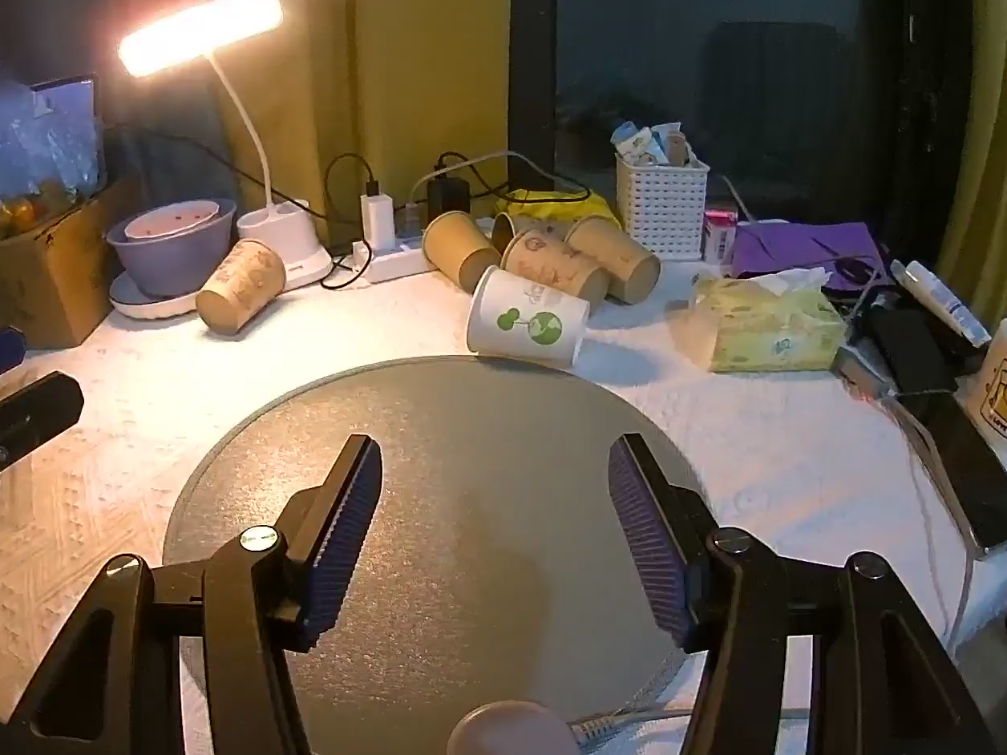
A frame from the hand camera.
Suppose the white cup at pixel (x=525, y=319) and the yellow tissue pack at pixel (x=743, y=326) trade spots. Would the white cup at pixel (x=525, y=319) then be the one farther right in the image?
yes
If someone accidentally deleted half the image and the yellow tissue pack vanished, which half went, right or left?
right
